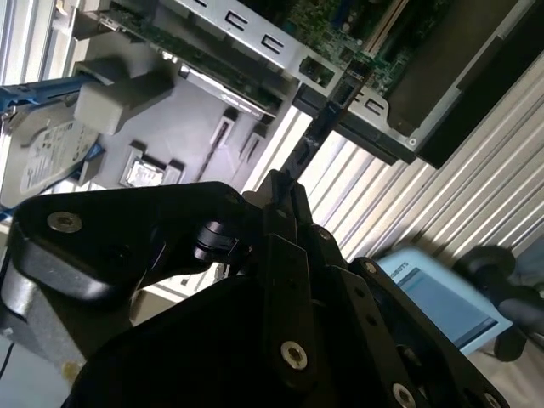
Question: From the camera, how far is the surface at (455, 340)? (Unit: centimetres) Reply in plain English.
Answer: The surface at (455, 340) lies at roughly 48.1 cm from the camera.

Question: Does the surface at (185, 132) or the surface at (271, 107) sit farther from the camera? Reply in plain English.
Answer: Comparing how far the surface at (185, 132) and the surface at (271, 107) are from the camera, the farther is the surface at (185, 132).

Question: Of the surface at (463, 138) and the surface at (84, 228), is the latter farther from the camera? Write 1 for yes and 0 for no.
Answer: 0

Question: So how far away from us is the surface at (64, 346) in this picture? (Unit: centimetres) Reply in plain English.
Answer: From the viewpoint of this photo, the surface at (64, 346) is 6.2 cm away.

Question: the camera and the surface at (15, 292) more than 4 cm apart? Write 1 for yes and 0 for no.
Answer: 1

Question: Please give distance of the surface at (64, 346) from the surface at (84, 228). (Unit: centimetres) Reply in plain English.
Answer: The 3D distance between the surface at (64, 346) and the surface at (84, 228) comes to 2.4 cm.

